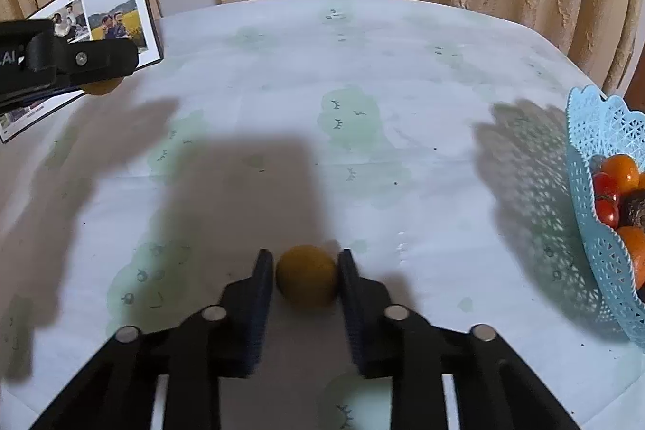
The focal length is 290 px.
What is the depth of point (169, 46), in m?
0.326
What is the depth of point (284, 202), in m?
0.154
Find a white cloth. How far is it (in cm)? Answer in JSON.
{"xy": [353, 103], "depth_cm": 20.5}
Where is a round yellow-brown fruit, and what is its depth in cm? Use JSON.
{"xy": [307, 277], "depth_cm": 10.7}
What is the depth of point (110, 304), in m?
0.119
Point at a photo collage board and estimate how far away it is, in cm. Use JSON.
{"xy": [116, 17], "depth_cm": 25.5}
